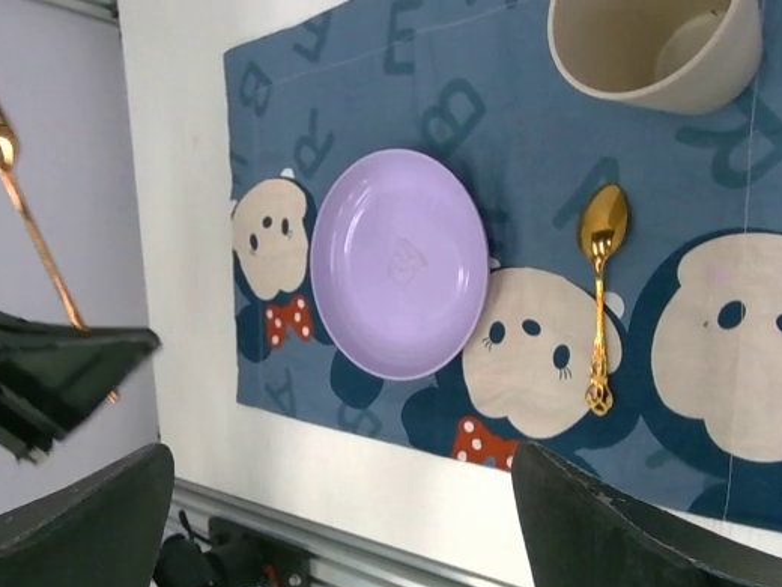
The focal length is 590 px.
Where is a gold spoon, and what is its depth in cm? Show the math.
Location: (605, 217)
Endpoints: (603, 187), (603, 414)
Size in the image = 414 − 187 = 227 px
Real size ≈ 16.2 cm
Depth = focal length × real size ÷ size in the image = 590 × 16.2 ÷ 227 = 42.1 cm
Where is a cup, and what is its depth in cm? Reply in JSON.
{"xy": [642, 51], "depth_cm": 35.6}
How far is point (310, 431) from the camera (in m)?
0.660
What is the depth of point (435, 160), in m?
0.468
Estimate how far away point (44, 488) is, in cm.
86.4
